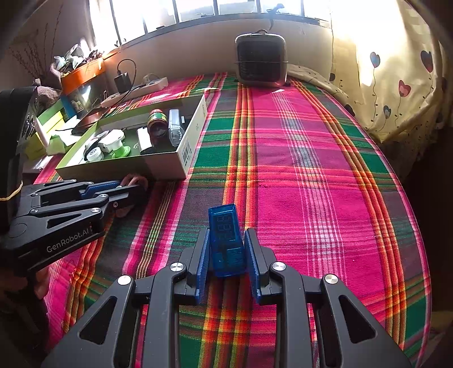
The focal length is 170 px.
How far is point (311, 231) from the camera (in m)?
0.12
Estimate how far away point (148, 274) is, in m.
0.12
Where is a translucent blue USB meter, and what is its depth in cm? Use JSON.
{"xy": [223, 223], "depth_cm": 12.2}
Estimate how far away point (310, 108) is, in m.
0.26
